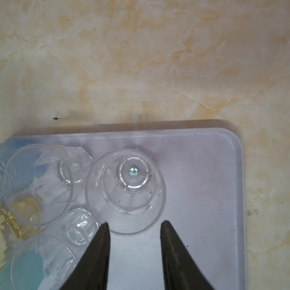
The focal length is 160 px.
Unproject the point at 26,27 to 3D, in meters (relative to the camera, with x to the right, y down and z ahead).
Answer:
(-0.200, -0.185, 0.252)

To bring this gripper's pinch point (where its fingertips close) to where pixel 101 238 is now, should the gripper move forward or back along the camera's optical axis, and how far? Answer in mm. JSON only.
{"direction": "back", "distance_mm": 17}

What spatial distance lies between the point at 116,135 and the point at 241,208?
0.677ft

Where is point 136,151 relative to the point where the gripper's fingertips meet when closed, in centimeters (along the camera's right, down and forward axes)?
(-0.6, -3.8, 15.6)

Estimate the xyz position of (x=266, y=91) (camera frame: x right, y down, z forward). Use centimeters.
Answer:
(17.4, -7.2, 24.3)

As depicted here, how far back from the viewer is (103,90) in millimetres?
253

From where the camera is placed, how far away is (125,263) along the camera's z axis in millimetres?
264

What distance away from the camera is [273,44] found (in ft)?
0.78

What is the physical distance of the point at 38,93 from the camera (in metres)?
0.26

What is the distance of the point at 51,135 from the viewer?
0.25 meters

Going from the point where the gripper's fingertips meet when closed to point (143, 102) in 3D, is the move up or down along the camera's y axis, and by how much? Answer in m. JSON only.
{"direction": "up", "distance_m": 0.109}

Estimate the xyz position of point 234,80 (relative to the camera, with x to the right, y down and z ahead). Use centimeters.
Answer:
(13.0, -9.0, 24.4)

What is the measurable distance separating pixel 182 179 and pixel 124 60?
193mm

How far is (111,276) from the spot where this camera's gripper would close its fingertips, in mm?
233

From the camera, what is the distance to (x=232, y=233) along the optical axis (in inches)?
9.96

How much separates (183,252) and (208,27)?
278mm

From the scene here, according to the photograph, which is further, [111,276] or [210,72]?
[111,276]

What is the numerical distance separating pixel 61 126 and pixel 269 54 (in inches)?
12.96

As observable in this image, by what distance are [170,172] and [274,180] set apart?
0.486 ft

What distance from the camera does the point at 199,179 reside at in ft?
0.82

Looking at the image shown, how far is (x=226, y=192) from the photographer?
0.25 m

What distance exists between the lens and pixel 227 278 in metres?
0.26

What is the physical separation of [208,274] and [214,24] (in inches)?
13.72
